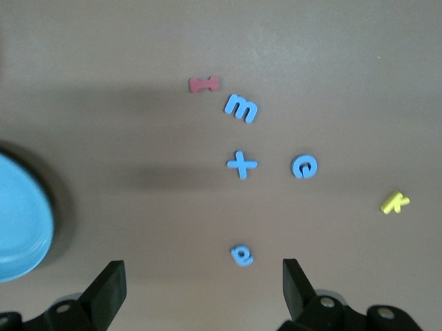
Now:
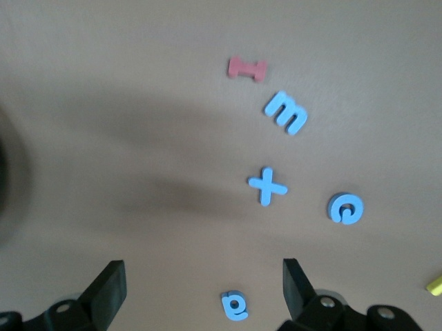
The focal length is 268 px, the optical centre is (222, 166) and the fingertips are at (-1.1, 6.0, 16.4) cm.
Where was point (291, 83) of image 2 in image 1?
[239, 86]
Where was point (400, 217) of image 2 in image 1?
[348, 162]
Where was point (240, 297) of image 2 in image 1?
[245, 248]
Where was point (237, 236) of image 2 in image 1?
[230, 205]
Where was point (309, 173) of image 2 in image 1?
[271, 147]
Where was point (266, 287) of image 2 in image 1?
[262, 237]
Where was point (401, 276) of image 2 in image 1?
[359, 205]
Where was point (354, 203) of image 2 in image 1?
[309, 161]
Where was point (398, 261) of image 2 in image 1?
[355, 194]
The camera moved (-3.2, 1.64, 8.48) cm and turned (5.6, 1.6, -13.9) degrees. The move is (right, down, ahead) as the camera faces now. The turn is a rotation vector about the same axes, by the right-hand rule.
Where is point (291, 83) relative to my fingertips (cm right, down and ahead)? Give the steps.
Match in image 1: (239, 86)
Lens distortion: small
With the camera's turn undone = (239, 86) rotated by (-5.6, -1.6, 13.9) degrees = (246, 119)
Shift in x = 246 - 291 = -45 px
Pixels from centre = 246 - 222 = 24 px
Depth = (focal length * move right - pixels from centre * move ahead) / shift = (268 * (-3.2) - 24 * 8.48) / (-45) = (-857.6 - 203.52) / (-45) = -1061.12 / (-45) = 23.6 cm
Right of the camera = (x - centre x) * depth / focal length = (291 - 222) * 23.6 / 268 = 6.1 cm
Down from the camera = (y - centre y) * depth / focal length = (83 - 166) * 23.6 / 268 = -7.3 cm
From the fingertips = (right, down, depth) - fingertips = (6.1, -7.3, 23.6) - (-1.1, 6.0, 16.4) = (7.2, -13.3, 7.2) cm
Between the fingers? no
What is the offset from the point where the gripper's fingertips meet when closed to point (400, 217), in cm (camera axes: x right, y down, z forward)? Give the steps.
Match in image 1: (348, 162)
Lens distortion: small
With the camera's turn undone = (348, 162) rotated by (-5.6, -1.6, 13.9) degrees = (334, 217)
Shift in x = 334 - 400 = -66 px
Pixels from centre = 334 - 222 = 112 px
Depth = (focal length * move right - pixels from centre * move ahead) / shift = (268 * (-3.2) - 112 * 8.48) / (-66) = (-857.6 - 949.76) / (-66) = -1807.36 / (-66) = 27.4 cm
Right of the camera ≈ 18.5 cm
Down from the camera ≈ 5.3 cm
From the fingertips = (right, down, depth) - fingertips = (18.5, 5.3, 27.4) - (-1.1, 6.0, 16.4) = (19.6, -0.7, 11.0) cm
Between the fingers? no
